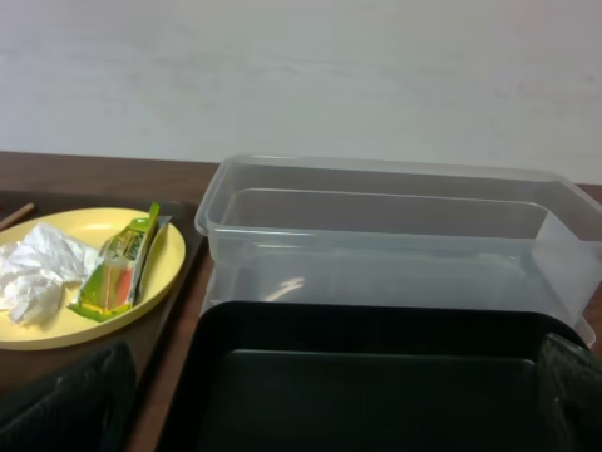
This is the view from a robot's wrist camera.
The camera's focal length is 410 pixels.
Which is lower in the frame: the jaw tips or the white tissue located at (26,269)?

The jaw tips

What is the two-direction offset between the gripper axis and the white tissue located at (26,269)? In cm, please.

24.2 cm left / 9.6 cm down

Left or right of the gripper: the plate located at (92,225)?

Left

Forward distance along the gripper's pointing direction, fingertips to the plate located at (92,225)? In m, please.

About 0.302 m

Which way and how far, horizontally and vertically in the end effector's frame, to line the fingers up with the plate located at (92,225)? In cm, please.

24.1 cm left / 10.1 cm down

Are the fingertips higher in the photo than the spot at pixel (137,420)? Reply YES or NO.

YES

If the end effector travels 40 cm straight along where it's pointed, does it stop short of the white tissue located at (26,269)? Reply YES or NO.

NO

